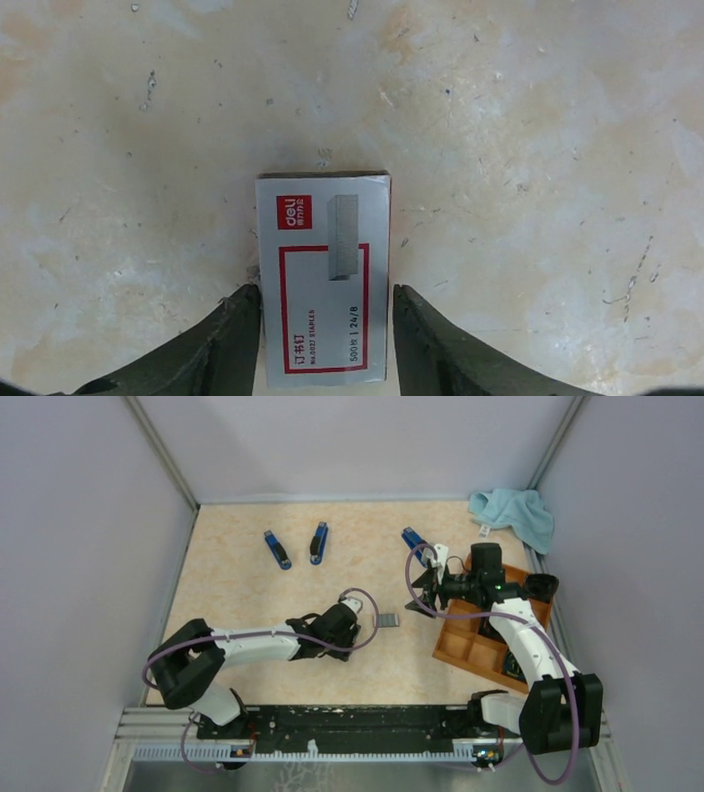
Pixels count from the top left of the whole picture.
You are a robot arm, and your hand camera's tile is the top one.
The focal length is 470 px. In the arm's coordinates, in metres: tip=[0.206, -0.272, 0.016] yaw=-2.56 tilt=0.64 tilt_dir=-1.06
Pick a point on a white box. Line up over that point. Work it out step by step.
White box: pixel (323, 226)
Where the gripper would land: (326, 298)
Offset right in the image ≈ -0.001 m
Offset up in the image ≈ 0.024 m
Image right, in the arm's axes = (cos(yaw), sin(yaw)) = (cos(-2.56), sin(-2.56)) = (-0.836, -0.549)
Image up, in the arm's axes = (-sin(yaw), cos(yaw)) = (0.549, -0.836)
Move = offset right × image right + offset up × image up = -0.001 × (-0.836, -0.549) + 0.024 × (0.549, -0.836) = (0.014, -0.020) m
New position = tip + move = (0.206, -0.272) + (0.014, -0.020) = (0.220, -0.292) m
Length of the move = √(0.014² + (-0.020)²) = 0.024 m
Already lined up (within 0.02 m)? 0.024 ≥ 0.02, so no
